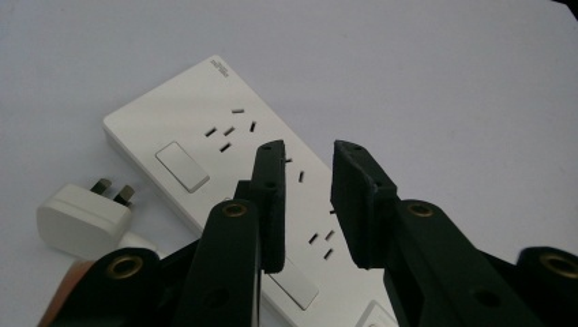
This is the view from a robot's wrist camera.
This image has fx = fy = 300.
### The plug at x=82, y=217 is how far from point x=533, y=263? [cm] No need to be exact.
approximately 16 cm

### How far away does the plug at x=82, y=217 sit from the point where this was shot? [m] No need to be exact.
approximately 0.13 m

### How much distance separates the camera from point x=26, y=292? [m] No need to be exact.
approximately 0.14 m

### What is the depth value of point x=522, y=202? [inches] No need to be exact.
approximately 11 in

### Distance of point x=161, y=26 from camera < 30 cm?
yes

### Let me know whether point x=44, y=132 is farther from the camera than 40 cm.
no

